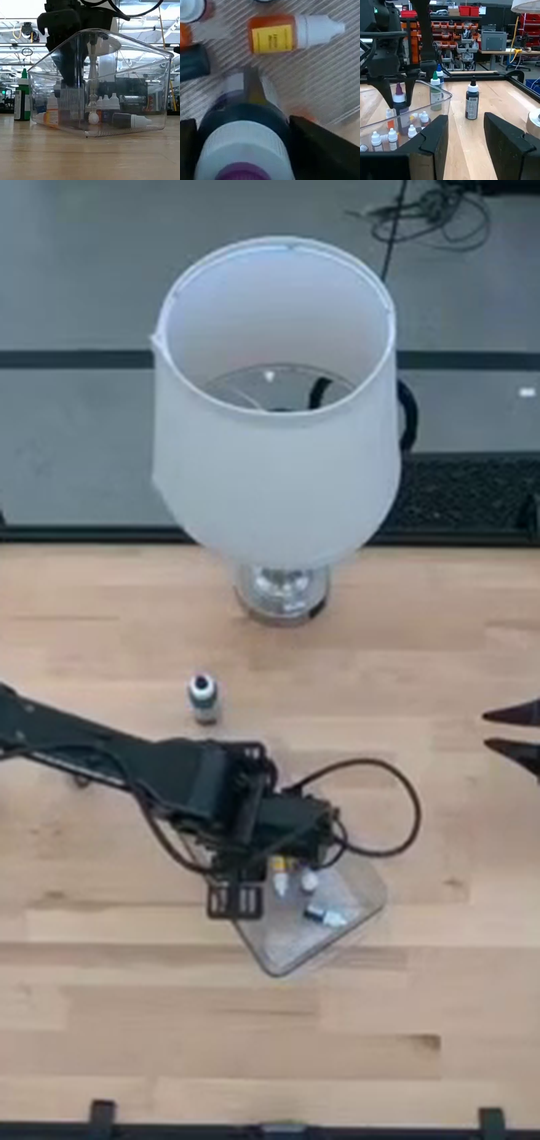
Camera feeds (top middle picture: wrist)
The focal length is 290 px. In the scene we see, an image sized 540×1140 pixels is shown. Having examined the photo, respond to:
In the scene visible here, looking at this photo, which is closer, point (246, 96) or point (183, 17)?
point (246, 96)

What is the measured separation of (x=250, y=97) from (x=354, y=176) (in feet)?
0.150

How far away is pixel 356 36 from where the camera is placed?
17.3 cm

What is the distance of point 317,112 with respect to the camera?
0.599ft

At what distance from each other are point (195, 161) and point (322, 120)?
0.106m

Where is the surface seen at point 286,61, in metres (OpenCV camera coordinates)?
(0.009, -0.017, 0.173)

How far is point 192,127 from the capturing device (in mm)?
93

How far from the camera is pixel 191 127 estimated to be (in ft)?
0.303

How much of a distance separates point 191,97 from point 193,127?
0.084 m

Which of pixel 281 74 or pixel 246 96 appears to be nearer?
pixel 246 96

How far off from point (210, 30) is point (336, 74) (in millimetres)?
77

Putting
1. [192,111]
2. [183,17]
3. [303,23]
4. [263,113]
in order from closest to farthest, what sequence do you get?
[263,113]
[183,17]
[303,23]
[192,111]

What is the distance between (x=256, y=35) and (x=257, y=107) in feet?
0.209

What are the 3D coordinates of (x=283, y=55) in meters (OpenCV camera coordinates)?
(0.007, -0.020, 0.172)

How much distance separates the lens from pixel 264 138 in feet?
0.275

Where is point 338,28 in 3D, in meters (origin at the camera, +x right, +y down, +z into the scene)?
(0.034, -0.032, 0.157)

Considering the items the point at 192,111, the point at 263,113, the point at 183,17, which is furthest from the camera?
the point at 192,111

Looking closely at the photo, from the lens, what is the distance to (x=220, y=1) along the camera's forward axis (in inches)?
6.32

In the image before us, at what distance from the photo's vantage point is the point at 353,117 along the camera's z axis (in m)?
0.185

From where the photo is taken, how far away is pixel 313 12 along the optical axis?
167 millimetres

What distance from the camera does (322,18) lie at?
0.158 meters

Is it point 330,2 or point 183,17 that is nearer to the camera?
point 183,17

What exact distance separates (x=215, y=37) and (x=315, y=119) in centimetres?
7.7
